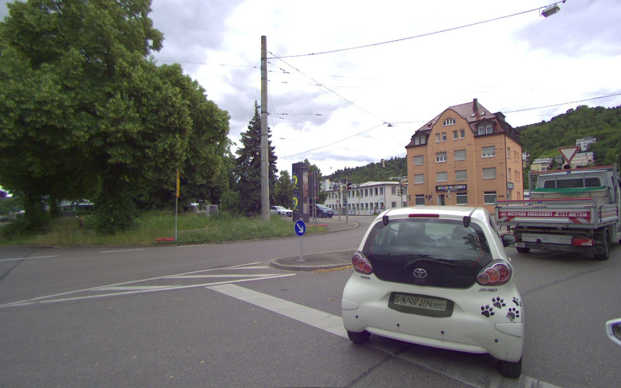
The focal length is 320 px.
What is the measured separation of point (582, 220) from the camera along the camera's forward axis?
23.5 feet

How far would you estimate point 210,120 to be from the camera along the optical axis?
18.5 metres

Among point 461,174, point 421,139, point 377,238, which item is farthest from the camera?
point 421,139

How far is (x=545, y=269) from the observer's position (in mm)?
6990

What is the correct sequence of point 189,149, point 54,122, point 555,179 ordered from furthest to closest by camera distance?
point 189,149 → point 54,122 → point 555,179

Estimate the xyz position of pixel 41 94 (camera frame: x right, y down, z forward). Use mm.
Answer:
(-10650, -3840, 12481)

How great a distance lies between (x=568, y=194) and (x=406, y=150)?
50142 millimetres

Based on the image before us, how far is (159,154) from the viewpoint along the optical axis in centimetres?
1555

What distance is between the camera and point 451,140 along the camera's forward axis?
5204 centimetres

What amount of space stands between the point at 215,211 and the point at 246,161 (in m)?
5.61

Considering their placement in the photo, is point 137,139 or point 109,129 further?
point 137,139

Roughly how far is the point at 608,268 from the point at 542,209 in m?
1.68

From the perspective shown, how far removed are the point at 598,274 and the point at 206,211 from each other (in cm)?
3107

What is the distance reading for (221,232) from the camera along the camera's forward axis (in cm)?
1581

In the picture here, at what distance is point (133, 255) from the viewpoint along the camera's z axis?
392 inches

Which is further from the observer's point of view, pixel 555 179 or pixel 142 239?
pixel 142 239

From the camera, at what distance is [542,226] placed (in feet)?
29.5

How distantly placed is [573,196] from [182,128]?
1568cm

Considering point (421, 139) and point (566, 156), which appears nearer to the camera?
point (566, 156)

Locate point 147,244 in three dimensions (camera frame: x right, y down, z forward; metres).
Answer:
(-7.40, 2.07, 14.27)

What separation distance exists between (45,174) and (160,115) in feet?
42.8

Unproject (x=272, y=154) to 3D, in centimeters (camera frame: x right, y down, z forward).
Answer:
(-422, -428, 3348)

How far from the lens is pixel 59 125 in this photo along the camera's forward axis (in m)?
14.7
